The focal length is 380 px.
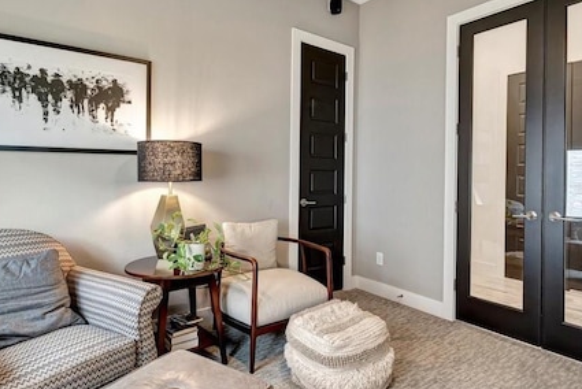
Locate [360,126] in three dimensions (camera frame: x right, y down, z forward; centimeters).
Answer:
(74, -72, 397)

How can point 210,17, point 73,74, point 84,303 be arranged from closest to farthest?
point 84,303 < point 73,74 < point 210,17

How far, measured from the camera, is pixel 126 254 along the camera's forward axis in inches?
105

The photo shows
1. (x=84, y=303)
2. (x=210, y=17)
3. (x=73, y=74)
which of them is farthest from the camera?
(x=210, y=17)

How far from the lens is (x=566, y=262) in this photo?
256 centimetres

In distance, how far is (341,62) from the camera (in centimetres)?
383

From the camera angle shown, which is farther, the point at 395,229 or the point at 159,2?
the point at 395,229

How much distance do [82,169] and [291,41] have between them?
204 centimetres

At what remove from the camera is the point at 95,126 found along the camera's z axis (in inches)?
98.9

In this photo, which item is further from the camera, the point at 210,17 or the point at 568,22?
the point at 210,17

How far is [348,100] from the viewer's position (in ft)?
12.8

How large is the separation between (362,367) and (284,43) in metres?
2.67

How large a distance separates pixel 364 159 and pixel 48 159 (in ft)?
9.03

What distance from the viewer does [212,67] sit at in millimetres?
3000

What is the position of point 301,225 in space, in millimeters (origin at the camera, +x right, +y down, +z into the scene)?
(108, 283, 3610)

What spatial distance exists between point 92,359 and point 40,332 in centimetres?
34

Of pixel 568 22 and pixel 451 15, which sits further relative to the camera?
pixel 451 15

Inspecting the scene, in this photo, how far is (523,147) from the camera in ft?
9.01

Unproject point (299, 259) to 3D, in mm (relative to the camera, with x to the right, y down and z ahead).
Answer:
(82, 603, 3617)

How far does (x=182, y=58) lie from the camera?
2.85m

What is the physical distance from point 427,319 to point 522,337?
0.70 metres

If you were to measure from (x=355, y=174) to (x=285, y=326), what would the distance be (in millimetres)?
1948

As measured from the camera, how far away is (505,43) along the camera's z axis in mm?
2849
